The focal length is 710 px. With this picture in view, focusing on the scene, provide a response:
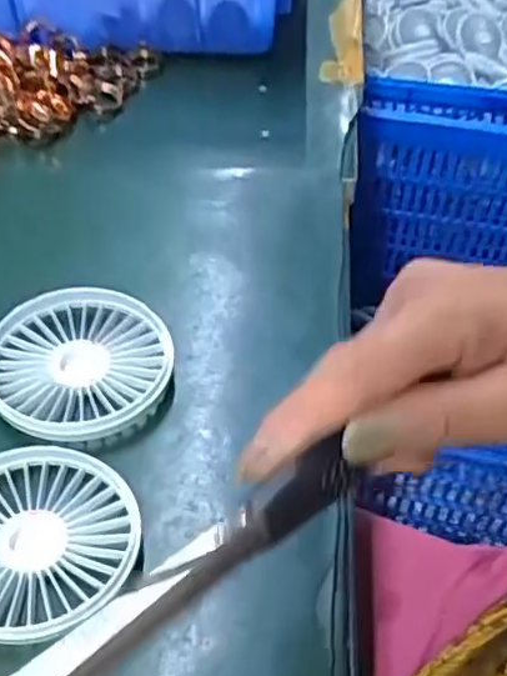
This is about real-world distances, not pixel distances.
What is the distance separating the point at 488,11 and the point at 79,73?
43.19 inches

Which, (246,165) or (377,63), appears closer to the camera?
(246,165)

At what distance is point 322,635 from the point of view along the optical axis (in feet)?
0.864

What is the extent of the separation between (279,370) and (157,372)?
6.0 centimetres

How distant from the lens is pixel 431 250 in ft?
4.303

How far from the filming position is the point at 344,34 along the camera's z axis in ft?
1.875

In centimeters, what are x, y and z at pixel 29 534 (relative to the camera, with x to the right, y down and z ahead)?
(-9.3, 8.1, 28.1)

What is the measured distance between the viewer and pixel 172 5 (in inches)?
20.44

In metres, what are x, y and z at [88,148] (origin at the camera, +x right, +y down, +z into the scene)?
(-0.104, -0.110, 0.483)

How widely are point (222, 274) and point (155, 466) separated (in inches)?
5.04

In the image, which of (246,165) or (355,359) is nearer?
(355,359)

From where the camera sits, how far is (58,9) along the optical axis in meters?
0.522

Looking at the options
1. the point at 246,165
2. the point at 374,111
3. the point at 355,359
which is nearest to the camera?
the point at 355,359

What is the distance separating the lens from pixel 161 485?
30.7 centimetres

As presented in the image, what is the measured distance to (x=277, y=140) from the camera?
0.490 meters

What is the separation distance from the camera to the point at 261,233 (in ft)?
1.405

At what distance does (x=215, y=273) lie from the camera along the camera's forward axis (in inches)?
15.86

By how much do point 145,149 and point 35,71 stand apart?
92mm

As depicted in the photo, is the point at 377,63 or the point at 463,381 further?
the point at 377,63

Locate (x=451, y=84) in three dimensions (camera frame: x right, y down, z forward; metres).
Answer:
(0.294, -0.356, 1.218)

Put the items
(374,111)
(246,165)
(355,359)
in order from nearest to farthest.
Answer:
(355,359)
(246,165)
(374,111)

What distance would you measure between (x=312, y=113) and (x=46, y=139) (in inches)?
6.59

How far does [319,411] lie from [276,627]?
105mm
